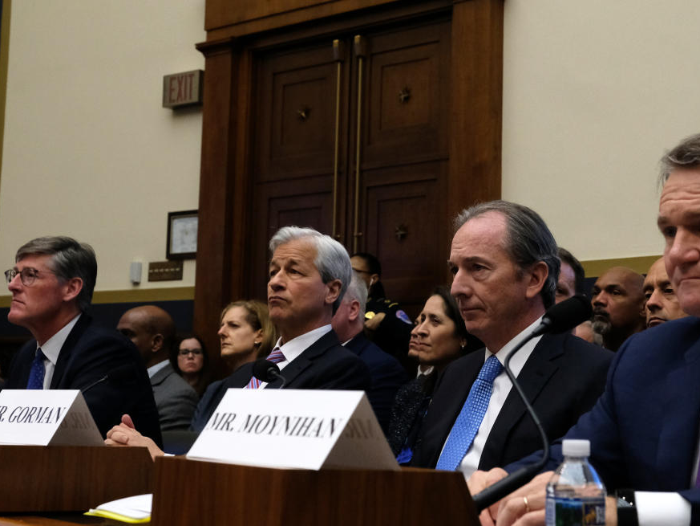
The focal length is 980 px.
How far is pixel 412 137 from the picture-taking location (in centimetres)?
586

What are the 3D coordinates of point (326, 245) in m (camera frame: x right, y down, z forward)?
(-0.08, -0.06, 3.29)

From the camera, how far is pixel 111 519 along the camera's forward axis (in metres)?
1.99

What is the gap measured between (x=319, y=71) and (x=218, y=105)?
0.75 metres

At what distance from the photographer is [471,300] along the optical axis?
2.46 m

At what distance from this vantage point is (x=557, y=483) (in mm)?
1390

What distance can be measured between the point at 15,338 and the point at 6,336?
285 millimetres

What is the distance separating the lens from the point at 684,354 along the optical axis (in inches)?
69.6

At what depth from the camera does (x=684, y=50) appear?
4782 millimetres

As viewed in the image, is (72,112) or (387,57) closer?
(387,57)

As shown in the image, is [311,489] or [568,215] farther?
[568,215]

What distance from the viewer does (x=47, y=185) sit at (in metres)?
7.37

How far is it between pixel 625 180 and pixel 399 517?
3826 mm

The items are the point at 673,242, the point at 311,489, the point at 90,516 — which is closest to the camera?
the point at 311,489

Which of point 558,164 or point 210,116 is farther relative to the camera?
point 210,116

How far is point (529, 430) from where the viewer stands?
7.19ft

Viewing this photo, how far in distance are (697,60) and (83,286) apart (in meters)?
3.07

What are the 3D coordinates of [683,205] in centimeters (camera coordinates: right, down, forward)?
(57, -10, 166)

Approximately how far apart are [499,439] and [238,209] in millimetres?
4475

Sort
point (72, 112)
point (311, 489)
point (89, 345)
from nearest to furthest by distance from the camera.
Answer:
point (311, 489) → point (89, 345) → point (72, 112)

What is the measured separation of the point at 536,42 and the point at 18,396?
3738mm

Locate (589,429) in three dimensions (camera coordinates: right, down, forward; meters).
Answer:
(0.46, 0.32, 1.87)

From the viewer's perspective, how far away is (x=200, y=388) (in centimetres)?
571
